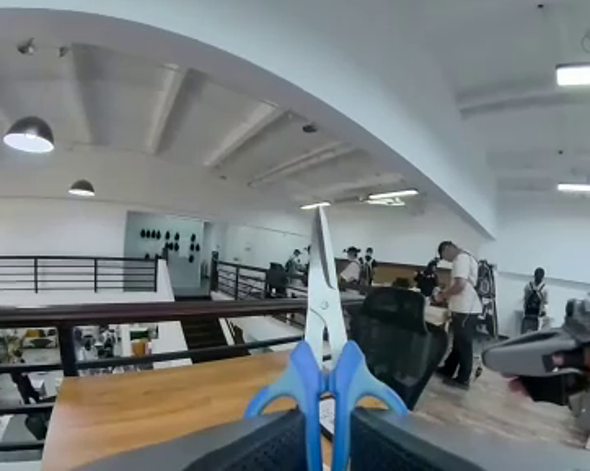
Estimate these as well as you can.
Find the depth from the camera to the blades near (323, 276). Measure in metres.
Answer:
0.13 m
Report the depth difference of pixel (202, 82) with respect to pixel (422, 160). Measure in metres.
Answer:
1.21 m
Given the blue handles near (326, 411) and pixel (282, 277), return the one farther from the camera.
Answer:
pixel (282, 277)
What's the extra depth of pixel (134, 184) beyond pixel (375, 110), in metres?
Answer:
3.44 m
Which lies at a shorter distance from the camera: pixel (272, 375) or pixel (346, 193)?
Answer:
pixel (272, 375)
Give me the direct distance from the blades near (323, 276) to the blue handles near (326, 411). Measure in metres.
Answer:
0.71 m
